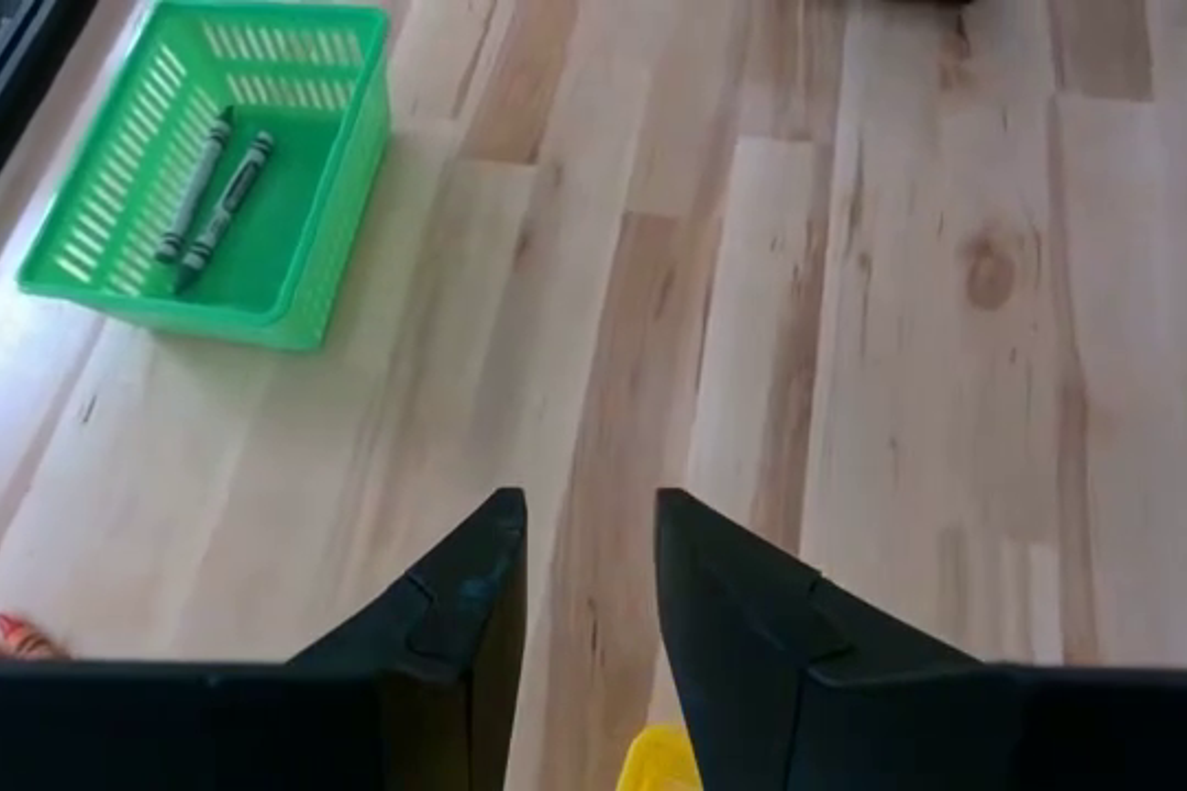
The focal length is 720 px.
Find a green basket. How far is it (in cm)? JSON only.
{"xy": [286, 62], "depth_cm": 32.5}
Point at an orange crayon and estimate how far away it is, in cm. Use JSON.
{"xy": [27, 640], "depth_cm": 27.0}
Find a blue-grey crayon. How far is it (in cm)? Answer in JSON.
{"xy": [172, 240], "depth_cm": 32.3}
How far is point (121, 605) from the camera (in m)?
0.276
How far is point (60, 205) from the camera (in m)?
0.279
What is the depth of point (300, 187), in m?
0.336
